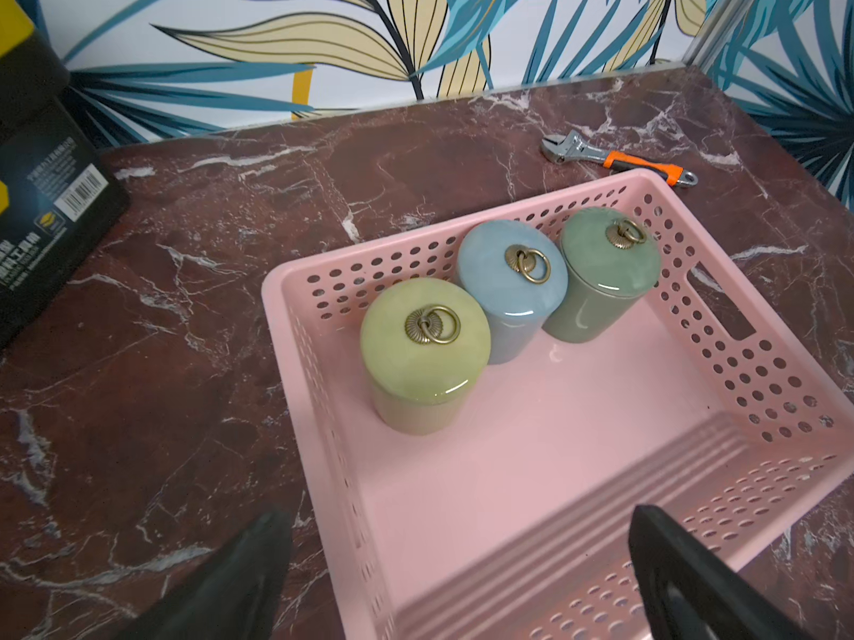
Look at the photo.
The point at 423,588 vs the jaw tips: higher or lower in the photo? lower
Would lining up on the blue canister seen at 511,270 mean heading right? yes
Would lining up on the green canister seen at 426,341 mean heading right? no
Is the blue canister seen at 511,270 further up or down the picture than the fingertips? up
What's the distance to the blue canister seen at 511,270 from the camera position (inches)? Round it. about 9 in
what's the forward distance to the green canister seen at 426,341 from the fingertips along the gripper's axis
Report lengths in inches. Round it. about 5 in
